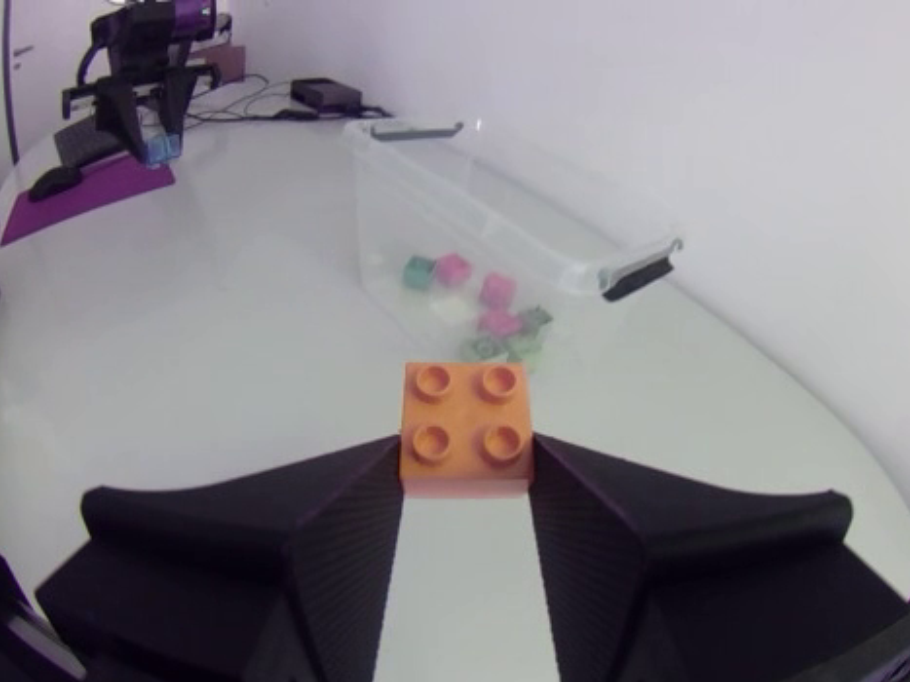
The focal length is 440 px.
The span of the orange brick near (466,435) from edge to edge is 0.030 m.
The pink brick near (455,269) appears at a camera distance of 0.326 m.
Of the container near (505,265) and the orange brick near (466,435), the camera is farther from the container.
